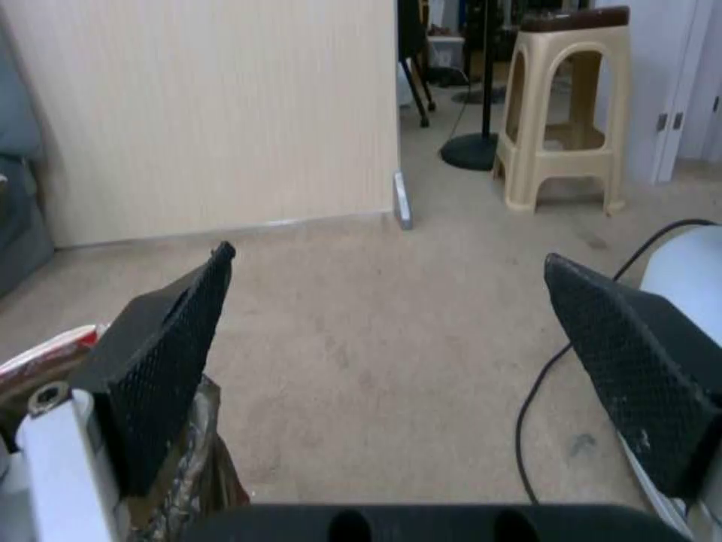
<question>distance from camera to the spot at (x=481, y=313)? [cm] No need to be exact. Reply in plain English.</question>
<answer>The spot at (x=481, y=313) sits about 85cm away.</answer>
<question>What's the distance to the spot at (x=444, y=379) from the camera position? [cm] No need to be exact. Reply in plain English.</question>
<answer>Maybe 70cm.</answer>
<question>Camera distance of the spot at (x=337, y=283)? [cm] No need to be exact. Reply in plain English.</question>
<answer>Close to 99cm.</answer>
<question>Let me know the depth of the spot at (x=302, y=171). [cm] No need to be exact. Reply in plain English.</question>
<answer>The spot at (x=302, y=171) sits about 125cm away.</answer>
<question>Work out how far the spot at (x=372, y=484) is from the camera's viewpoint. [cm] No need to be exact. Reply in plain English.</question>
<answer>Looks like 55cm.</answer>
<question>What distance is there between the spot at (x=337, y=283) and the spot at (x=162, y=141)? [cm] No need to be exact. Reply in plain English.</question>
<answer>roughly 70cm</answer>
<question>What depth does the camera see the spot at (x=378, y=50) at? [cm] No need to be exact. Reply in plain English.</question>
<answer>I'd estimate 115cm.</answer>
